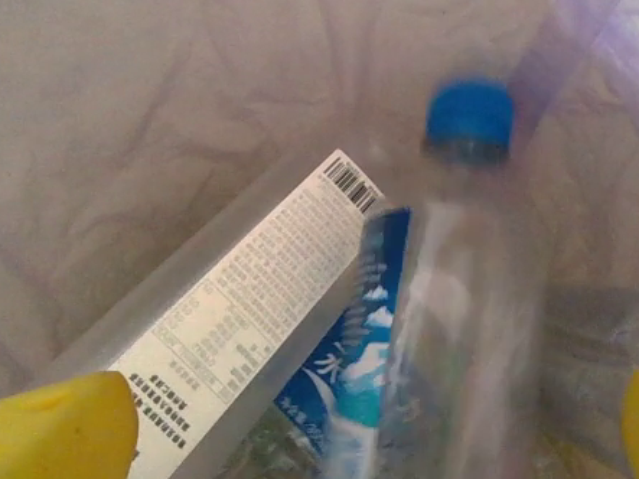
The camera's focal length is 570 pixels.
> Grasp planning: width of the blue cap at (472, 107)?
2.9 centimeters
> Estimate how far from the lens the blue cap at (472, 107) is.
19.2 centimeters
